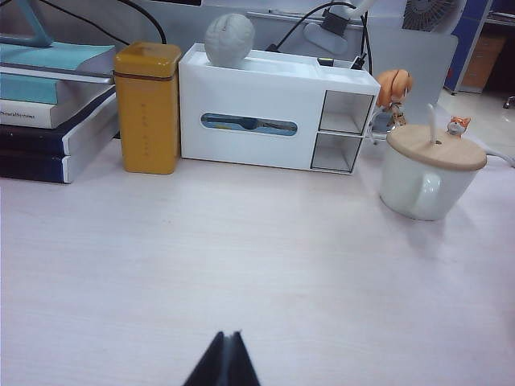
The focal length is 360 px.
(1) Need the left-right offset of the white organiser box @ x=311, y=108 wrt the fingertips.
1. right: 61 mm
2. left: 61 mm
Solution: 1
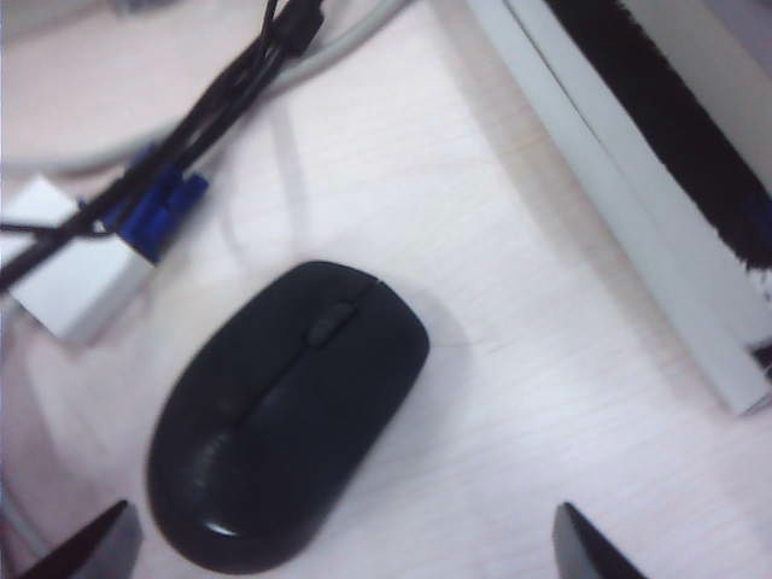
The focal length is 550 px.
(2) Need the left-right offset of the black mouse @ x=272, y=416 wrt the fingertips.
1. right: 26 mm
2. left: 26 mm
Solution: 2
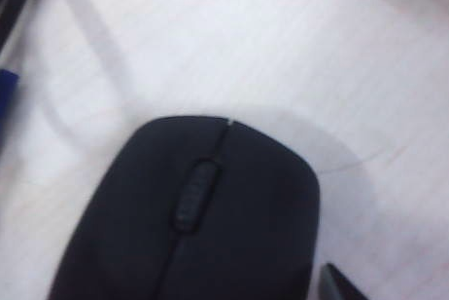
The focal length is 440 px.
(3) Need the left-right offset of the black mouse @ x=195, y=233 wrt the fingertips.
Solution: Right: 10 mm
